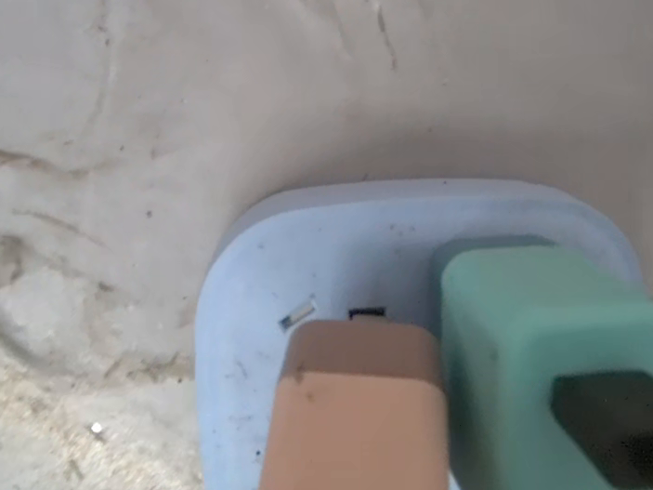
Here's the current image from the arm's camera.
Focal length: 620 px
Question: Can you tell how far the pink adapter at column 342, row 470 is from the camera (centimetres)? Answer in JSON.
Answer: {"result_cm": 8.2}

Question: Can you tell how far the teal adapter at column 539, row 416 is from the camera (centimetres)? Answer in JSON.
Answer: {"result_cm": 8.9}

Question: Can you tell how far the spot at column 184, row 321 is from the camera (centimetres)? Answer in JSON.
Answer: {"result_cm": 15.7}

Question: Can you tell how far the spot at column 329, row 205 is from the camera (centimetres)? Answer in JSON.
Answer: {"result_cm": 12.4}

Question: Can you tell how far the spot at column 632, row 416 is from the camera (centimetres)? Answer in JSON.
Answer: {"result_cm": 7.9}

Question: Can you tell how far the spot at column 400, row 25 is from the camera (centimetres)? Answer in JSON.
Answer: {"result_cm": 14.4}

